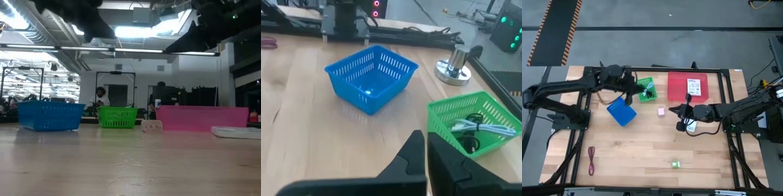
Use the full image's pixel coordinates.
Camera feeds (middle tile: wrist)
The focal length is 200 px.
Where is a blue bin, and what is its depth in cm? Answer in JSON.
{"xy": [371, 75], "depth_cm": 45.2}
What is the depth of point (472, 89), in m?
0.509
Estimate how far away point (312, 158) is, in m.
0.278
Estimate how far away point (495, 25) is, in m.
3.556
